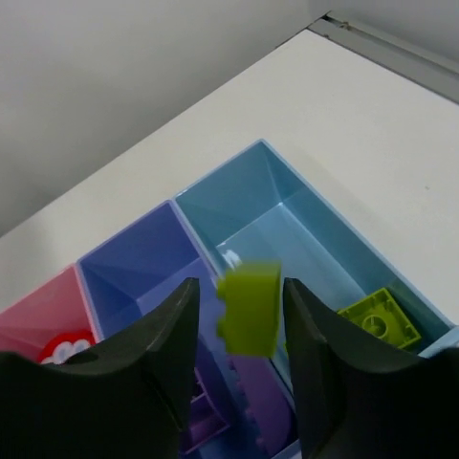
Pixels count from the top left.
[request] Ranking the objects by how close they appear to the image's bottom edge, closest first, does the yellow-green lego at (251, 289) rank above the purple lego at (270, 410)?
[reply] No.
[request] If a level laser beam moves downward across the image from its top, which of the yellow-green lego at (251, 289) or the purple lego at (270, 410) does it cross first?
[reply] The yellow-green lego.
